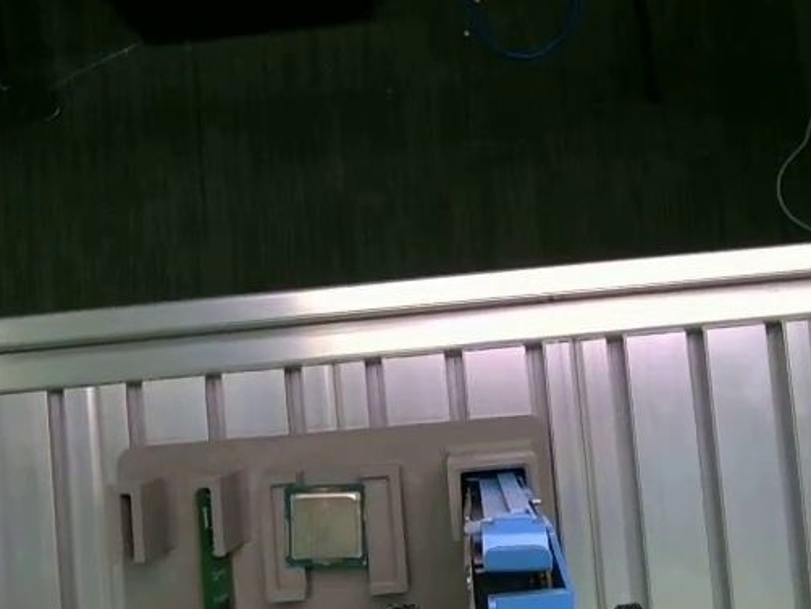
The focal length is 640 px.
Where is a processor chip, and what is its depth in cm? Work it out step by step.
Location: (323, 514)
Endpoints: (324, 487), (326, 565)
Size in pixels = √((326 - 324)² + (565 - 487)²) = 78 px
Physical size ≈ 3.5 cm
Depth = focal length · physical size / size in pixels = 640 · 3.5 / 78 = 28.7 cm
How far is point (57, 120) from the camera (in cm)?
114.0
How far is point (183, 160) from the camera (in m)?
1.14
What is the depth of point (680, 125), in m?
1.16
